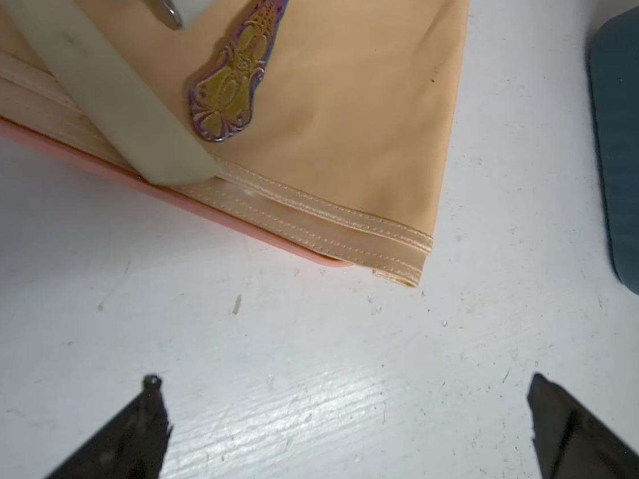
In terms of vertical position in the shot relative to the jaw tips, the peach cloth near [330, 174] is further up.
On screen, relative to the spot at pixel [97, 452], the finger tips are higher.
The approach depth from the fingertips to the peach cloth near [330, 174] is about 105 millimeters.
